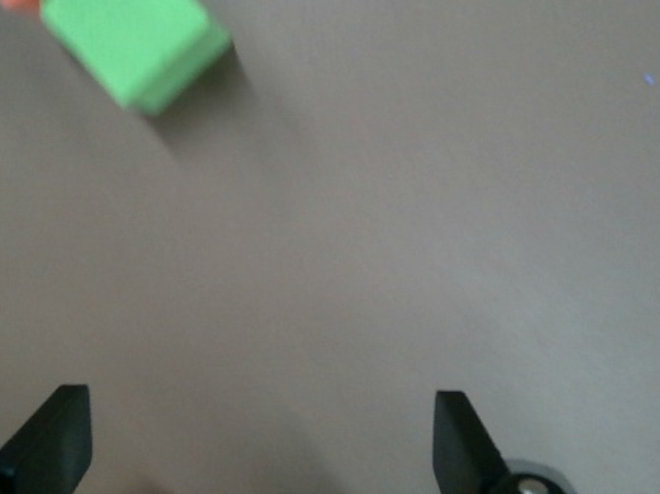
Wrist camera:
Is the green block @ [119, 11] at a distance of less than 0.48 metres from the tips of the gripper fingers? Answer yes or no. Yes
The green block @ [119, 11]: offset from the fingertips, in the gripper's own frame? 0.073 metres to the left / 0.140 metres up / 0.118 metres forward
